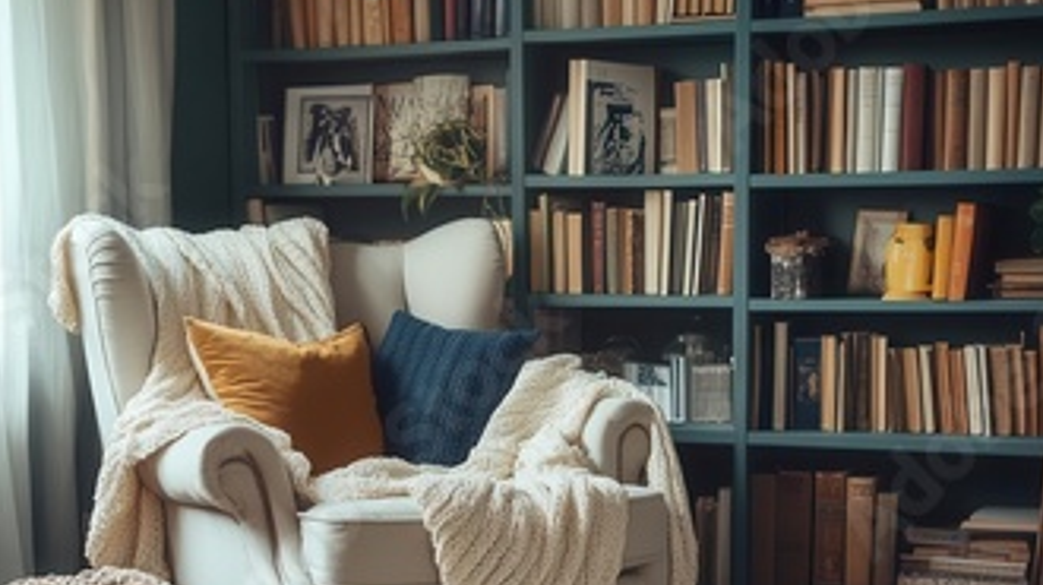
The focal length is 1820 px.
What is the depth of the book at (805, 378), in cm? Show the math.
Edge pixels: (805, 337), (805, 430)
Physical span ~ 21.5 cm
Span in the image = 430 - 337 = 93 px
Depth = focal length * physical span / span in the image = 1820 * 21.5 / 93 = 420.8 cm
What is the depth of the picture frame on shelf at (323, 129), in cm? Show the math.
Edge pixels: (328, 86), (328, 184)
Physical span ~ 25.4 cm
Span in the image = 184 - 86 = 98 px
Depth = focal length * physical span / span in the image = 1820 * 25.4 / 98 = 471.7 cm
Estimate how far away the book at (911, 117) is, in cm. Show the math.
Edge pixels: (915, 63), (911, 170)
Physical span ~ 23.9 cm
Span in the image = sqrt((915 - 911)**2 + (170 - 63)**2) = 107 px
Depth = focal length * physical span / span in the image = 1820 * 23.9 / 107 = 406.5 cm
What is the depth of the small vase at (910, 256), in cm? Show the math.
Edge pixels: (908, 221), (905, 300)
Physical span ~ 17.8 cm
Span in the image = sqrt((908 - 905)**2 + (300 - 221)**2) = 79 px
Depth = focal length * physical span / span in the image = 1820 * 17.8 / 79 = 410.1 cm
